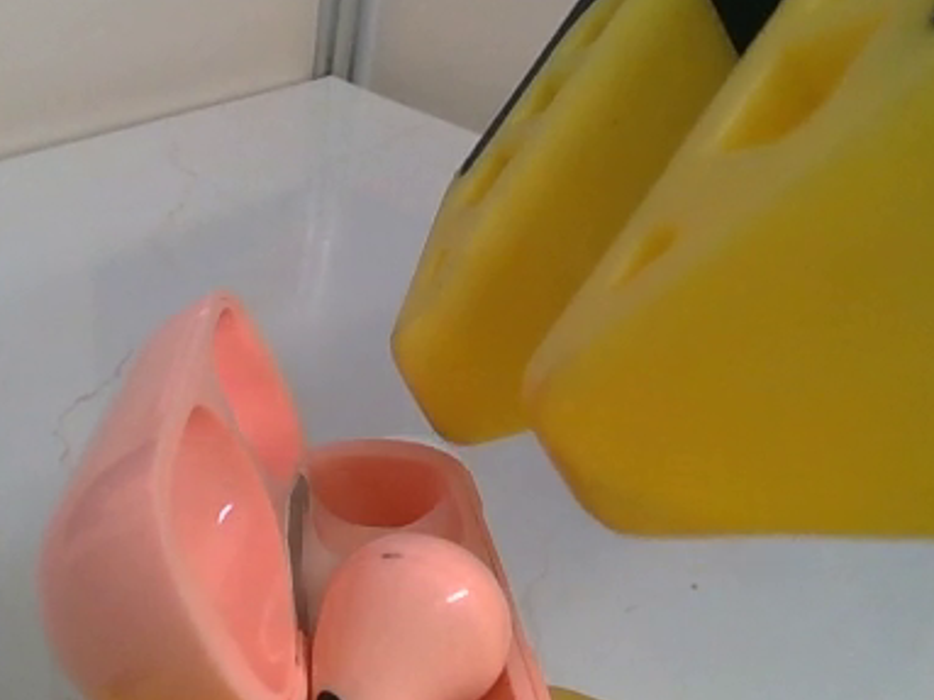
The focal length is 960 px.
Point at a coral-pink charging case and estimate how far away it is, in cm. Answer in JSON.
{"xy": [169, 618], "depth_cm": 5.9}
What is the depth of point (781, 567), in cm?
40.3
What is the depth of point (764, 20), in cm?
11.4
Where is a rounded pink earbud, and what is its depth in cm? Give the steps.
Pixel: (413, 635)
Opposite edges: (313, 634), (495, 680)
Apparent size = sqrt((495 - 313)^2 + (680 - 634)^2) = 188 px
Real size: about 1.4 cm
Distance = focal length * real size / apparent size = 960 * 1.4 / 188 = 7.1 cm
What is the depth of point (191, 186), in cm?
61.6
